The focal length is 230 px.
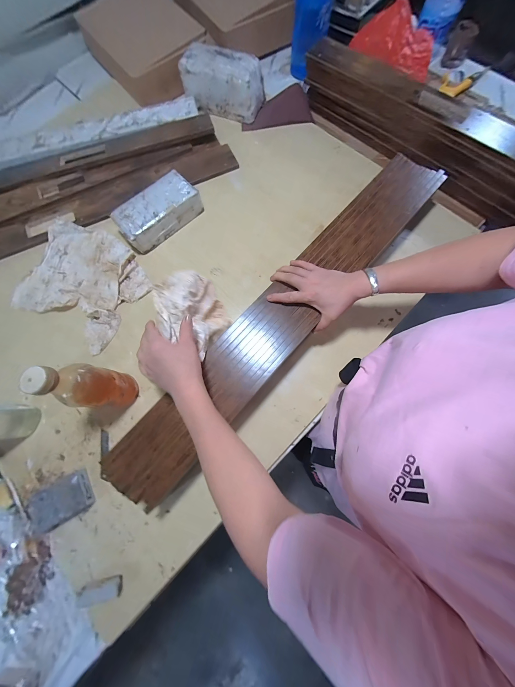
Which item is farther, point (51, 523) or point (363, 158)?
point (363, 158)

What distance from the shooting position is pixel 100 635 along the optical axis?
1.326 ft

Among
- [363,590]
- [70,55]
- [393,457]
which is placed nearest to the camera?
[363,590]

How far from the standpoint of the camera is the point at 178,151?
2.077 feet

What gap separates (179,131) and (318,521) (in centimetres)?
93.6

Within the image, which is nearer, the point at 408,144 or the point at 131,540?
the point at 131,540

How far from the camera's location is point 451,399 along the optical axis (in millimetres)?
204

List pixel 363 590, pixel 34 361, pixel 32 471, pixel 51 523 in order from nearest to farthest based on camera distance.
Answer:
pixel 363 590 < pixel 51 523 < pixel 32 471 < pixel 34 361

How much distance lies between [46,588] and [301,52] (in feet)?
4.93

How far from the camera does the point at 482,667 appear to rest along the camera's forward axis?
0.375ft

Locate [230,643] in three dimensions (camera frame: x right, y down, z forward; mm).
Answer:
(-133, 1489, 1133)

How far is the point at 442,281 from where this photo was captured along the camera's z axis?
0.36m

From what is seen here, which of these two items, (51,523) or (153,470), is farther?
(51,523)

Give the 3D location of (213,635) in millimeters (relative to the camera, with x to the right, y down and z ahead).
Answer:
(-215, 1446, 1128)

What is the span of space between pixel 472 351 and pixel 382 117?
2.294ft

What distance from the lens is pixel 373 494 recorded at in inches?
8.38

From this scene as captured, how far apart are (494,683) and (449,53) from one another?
1.27 m

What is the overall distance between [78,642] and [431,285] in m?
0.88

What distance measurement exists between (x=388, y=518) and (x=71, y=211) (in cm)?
89.2

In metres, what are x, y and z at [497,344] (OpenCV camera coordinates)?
(0.209, 0.001, 0.198)

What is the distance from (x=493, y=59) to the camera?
1.17 metres

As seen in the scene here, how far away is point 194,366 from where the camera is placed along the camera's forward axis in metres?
0.34

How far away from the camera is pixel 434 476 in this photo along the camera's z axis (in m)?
0.18
